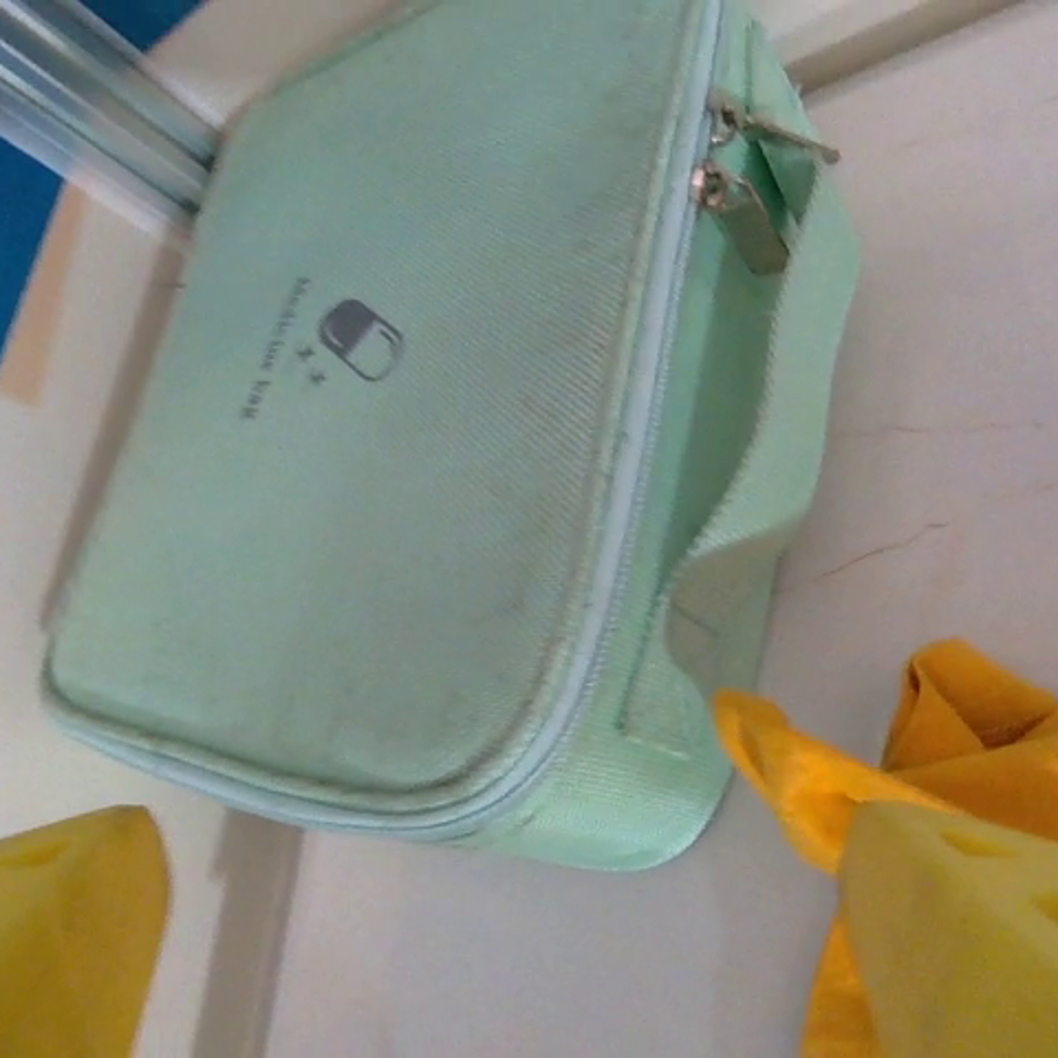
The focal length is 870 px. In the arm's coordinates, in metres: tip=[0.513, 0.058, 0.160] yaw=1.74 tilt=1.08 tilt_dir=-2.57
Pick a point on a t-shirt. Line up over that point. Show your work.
T-shirt: at (807, 772)
Spot straight below the gripper: (712, 890)
Error right in the image ≈ 0.011 m
Error up in the image ≈ 0.021 m
Image right, in the arm's axes = (cos(yaw), sin(yaw)) = (cos(1.74), sin(1.74)) = (-0.168, 0.986)
Image up, in the arm's axes = (-sin(yaw), cos(yaw)) = (-0.986, -0.168)
Move = error right × image right + error up × image up = 0.011 × (-0.168, 0.986) + 0.021 × (-0.986, -0.168) = (-0.023, 0.007) m
New position = tip + move = (0.513, 0.058) + (-0.023, 0.007) = (0.490, 0.065) m
Length of the move = √((-0.023)² + 0.007²) = 0.024 m
Lined up before moving (within 0.02 m)? 0.024 ≥ 0.02, so no
